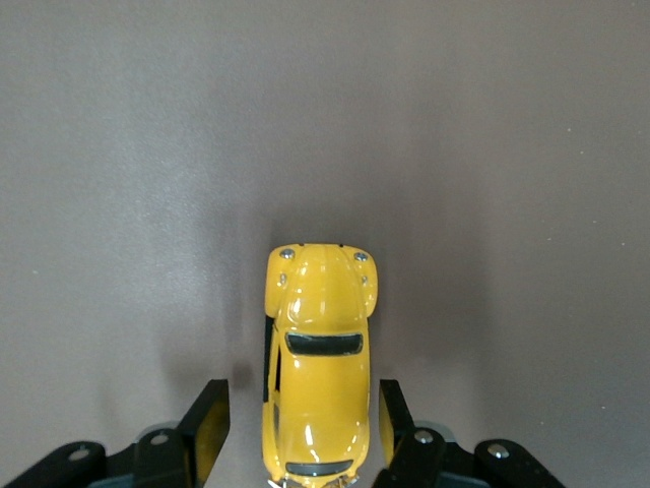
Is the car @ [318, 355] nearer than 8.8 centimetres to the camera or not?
No.
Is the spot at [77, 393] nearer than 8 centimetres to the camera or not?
No.
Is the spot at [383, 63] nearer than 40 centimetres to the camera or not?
Yes.
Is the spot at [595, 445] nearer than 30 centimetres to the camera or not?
Yes.
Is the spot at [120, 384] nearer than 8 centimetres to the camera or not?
No.
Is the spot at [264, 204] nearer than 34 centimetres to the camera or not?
Yes.
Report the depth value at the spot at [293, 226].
The depth of the spot at [293, 226] is 18 centimetres.
